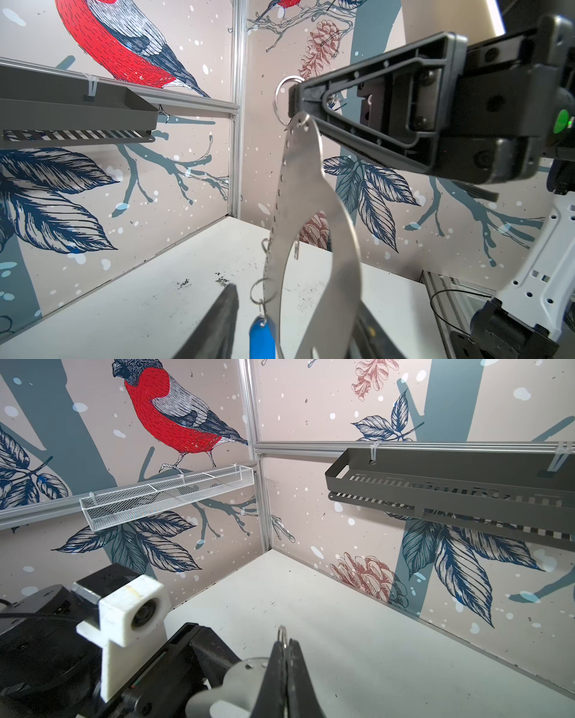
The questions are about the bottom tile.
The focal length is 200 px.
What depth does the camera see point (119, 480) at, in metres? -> Approx. 0.54 m.
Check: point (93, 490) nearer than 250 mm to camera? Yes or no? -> No.
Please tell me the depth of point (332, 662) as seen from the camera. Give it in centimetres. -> Approx. 48 cm.
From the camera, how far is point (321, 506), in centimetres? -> Approx. 70 cm.
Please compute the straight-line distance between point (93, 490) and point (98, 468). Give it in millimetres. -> Approx. 52 mm.
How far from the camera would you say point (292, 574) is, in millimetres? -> Approx. 759 mm.
